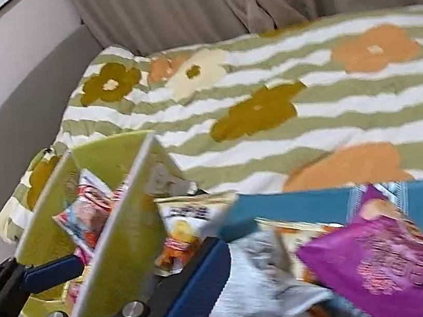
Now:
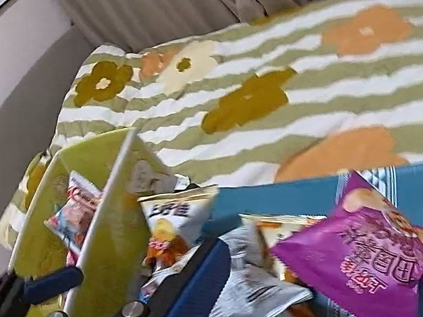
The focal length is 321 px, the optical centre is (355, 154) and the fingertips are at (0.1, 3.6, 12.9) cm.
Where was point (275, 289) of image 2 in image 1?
[296, 289]
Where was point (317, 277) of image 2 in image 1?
[338, 279]
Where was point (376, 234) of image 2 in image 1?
[393, 240]
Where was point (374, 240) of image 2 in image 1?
[390, 246]
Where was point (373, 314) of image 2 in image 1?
[387, 314]
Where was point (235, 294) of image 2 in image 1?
[261, 292]
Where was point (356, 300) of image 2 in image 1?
[372, 301]
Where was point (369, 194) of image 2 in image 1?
[384, 204]
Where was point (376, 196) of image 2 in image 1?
[390, 206]
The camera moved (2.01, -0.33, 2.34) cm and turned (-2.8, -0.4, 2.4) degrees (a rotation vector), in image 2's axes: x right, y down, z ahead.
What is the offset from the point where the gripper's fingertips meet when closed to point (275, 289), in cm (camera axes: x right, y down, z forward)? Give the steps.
In image 1: (296, 289)
Lens distortion: too large to triangulate
Depth ≈ 21.8 cm
Right of the camera ≈ -5.9 cm
Down from the camera ≈ 10.1 cm
From the fingertips = (right, down, depth) − fingertips = (-5.9, 10.1, 21.8) − (0.1, 3.6, 12.9) = (-6.0, 6.5, 8.9) cm
Would closing now pinch that exact spot? no
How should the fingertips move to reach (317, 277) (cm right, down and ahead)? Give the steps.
In image 1: (338, 279)
Lens distortion: small
Corrected for the turn = (338, 279) rotated by (2.8, 0.4, -2.4) degrees = (345, 262)
Parallax in x = 345 − 317 = 28 px
Pixels from centre = 345 − 355 = -10 px
Depth = (focal length × move right − pixels from centre × move ahead) / parallax = (321 × 2.01 − (-10) × 2.34) / 28 = (645.21 − (-23.4)) / 28 = 668.61 / 28 = 23.9 cm
Right of the camera ≈ -3.0 cm
Down from the camera ≈ 9.8 cm
From the fingertips = (right, down, depth) − fingertips = (-3.0, 9.8, 23.9) − (0.1, 3.6, 12.9) = (-3.1, 6.2, 11.0) cm
Would closing now pinch that exact spot? no
